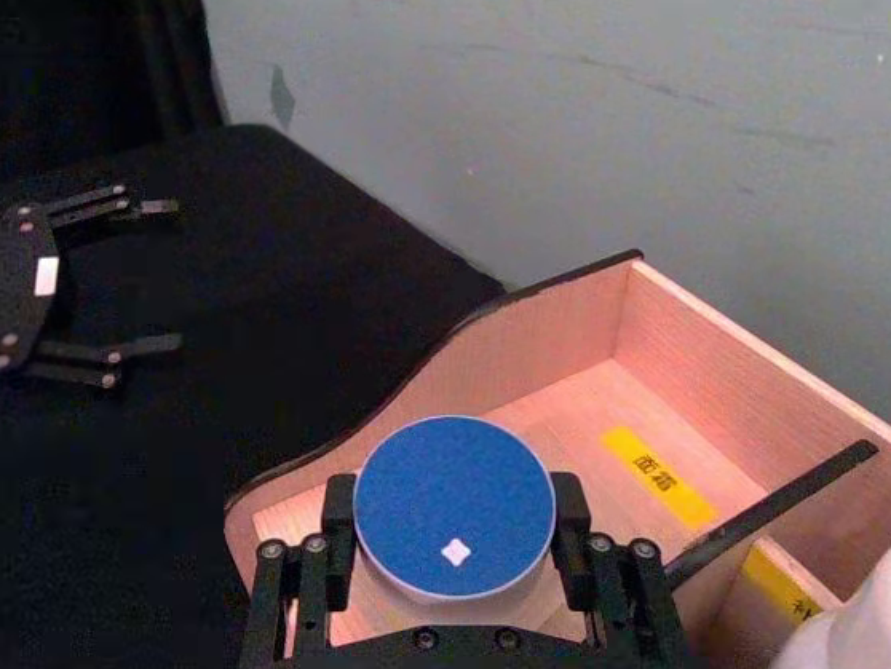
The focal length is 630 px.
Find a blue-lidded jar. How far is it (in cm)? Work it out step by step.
Pixel: (454, 506)
Endpoints: (353, 507), (554, 507)
Span in the image = 554 - 353 = 201 px
Real span ≈ 4.6 cm
Depth = focal length * real span / span in the image = 630 * 4.6 / 201 = 14.4 cm
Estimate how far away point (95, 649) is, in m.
0.28
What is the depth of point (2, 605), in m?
0.29
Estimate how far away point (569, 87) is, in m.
0.35
